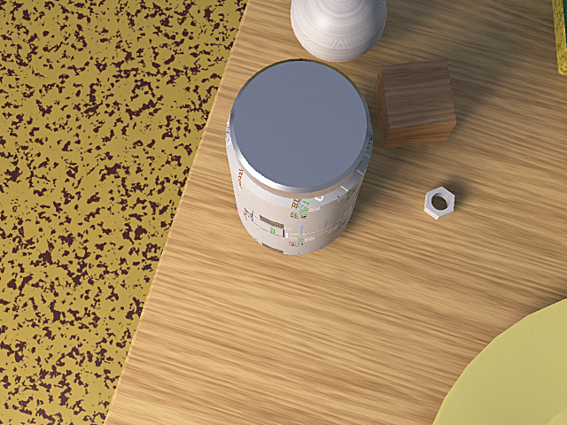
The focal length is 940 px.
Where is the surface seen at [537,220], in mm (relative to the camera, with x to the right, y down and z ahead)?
(150, 4, 555)

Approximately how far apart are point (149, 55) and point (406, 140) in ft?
3.496

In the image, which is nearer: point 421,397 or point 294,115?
point 294,115

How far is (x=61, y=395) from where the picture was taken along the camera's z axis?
1.425 meters

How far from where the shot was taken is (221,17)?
5.148 ft

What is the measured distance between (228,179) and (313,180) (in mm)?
153

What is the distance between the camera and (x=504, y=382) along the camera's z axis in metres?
0.519

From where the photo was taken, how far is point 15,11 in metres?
1.569

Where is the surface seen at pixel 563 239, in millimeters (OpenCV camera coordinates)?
(165, 16, 552)

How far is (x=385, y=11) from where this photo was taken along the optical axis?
54.6cm

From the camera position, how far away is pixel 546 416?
0.524m

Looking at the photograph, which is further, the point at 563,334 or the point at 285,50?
the point at 285,50

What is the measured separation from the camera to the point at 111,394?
4.678ft

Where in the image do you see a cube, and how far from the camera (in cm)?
(415, 104), 53.0 cm

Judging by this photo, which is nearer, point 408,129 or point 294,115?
point 294,115

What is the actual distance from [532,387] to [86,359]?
40.33 inches

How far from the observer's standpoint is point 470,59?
1.895 ft

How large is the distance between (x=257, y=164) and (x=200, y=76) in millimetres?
1154
